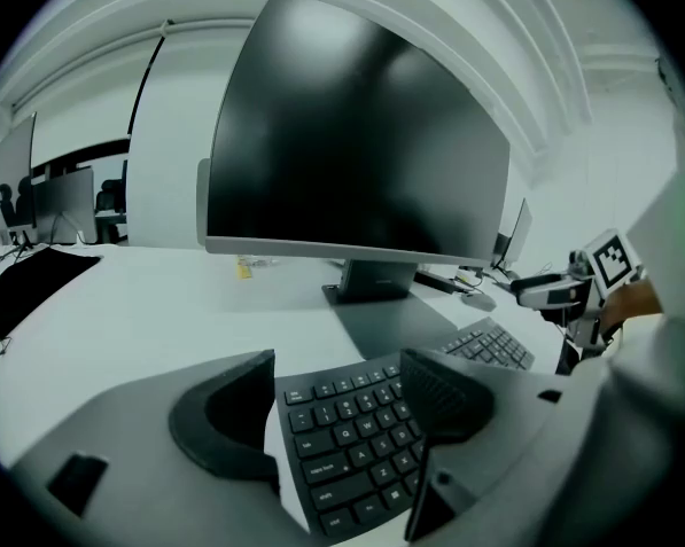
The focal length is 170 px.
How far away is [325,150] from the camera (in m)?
0.143

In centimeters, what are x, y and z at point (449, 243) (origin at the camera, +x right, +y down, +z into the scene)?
(17.9, -4.9, 26.1)

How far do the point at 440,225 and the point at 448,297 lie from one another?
0.947 ft

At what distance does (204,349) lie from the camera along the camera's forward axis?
169 millimetres

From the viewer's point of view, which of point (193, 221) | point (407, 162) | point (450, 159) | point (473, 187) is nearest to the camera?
point (407, 162)

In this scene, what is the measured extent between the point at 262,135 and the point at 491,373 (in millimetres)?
211

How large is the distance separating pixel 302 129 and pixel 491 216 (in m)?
0.397

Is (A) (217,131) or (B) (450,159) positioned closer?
(A) (217,131)

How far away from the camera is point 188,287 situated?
0.872ft

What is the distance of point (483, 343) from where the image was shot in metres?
0.230

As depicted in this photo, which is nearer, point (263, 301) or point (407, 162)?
point (407, 162)

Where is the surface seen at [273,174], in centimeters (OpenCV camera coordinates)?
(-6.2, -8.7, 13.5)

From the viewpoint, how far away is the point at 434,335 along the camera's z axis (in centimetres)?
25.9

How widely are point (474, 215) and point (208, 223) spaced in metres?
0.395

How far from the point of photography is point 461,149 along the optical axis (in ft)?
0.667

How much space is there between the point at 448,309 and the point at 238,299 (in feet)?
1.461

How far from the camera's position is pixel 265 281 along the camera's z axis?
0.348 m

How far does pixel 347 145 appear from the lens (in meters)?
0.148

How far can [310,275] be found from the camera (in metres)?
0.413

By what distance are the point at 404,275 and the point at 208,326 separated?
1.162 feet

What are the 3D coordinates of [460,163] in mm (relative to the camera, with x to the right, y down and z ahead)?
(186, -172, 212)

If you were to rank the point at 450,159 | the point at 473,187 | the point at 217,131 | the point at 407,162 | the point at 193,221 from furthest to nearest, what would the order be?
1. the point at 193,221
2. the point at 473,187
3. the point at 450,159
4. the point at 407,162
5. the point at 217,131
